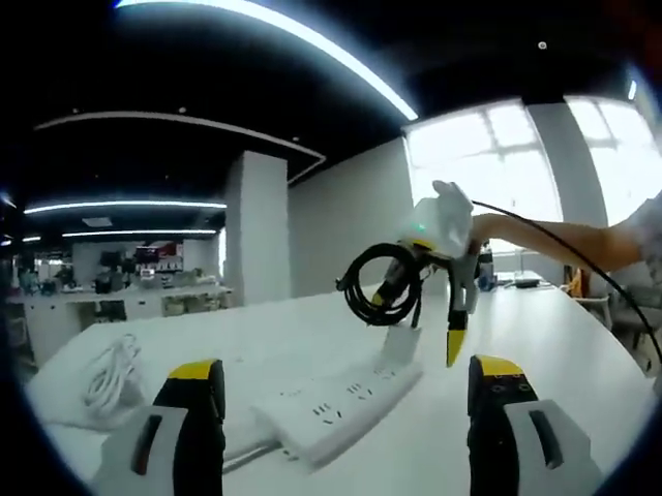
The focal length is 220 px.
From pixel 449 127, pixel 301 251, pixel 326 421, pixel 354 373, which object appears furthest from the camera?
pixel 301 251

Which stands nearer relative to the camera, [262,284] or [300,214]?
[262,284]

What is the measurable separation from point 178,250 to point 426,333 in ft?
16.80

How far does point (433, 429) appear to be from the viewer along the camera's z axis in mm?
142

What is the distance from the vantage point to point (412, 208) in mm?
2439

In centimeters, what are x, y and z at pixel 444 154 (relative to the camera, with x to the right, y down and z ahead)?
(119.8, -121.8, 212.6)

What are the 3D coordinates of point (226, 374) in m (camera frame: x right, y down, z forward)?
(-0.177, 0.178, 0.269)

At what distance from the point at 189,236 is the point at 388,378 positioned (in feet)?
16.95

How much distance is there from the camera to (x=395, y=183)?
2563mm

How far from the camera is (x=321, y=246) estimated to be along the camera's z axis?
134.48 inches

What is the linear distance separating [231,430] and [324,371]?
17.3 cm

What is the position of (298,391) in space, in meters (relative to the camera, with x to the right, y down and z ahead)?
(-0.042, 0.131, 0.186)

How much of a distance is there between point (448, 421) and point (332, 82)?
259.5cm

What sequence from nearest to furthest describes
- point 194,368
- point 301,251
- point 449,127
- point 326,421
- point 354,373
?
point 194,368
point 326,421
point 354,373
point 449,127
point 301,251

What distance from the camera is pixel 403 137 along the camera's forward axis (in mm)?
2435

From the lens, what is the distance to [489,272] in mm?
753

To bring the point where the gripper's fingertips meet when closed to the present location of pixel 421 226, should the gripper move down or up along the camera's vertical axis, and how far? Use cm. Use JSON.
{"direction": "up", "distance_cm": 8.6}

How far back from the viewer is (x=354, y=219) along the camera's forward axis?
2991 mm

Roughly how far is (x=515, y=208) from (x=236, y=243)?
3335mm

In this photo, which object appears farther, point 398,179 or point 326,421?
point 398,179

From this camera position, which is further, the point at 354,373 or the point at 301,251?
the point at 301,251

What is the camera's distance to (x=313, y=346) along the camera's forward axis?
1.336 ft

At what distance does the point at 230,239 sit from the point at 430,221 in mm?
3070

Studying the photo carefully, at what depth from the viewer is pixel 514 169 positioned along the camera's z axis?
1605 millimetres

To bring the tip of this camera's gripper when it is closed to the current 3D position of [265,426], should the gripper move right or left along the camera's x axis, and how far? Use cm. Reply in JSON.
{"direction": "left", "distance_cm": 6.7}

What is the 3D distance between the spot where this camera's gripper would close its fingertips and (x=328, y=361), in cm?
24.1

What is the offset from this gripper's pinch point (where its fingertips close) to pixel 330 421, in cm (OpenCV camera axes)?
(-0.6, 8.5, 2.2)
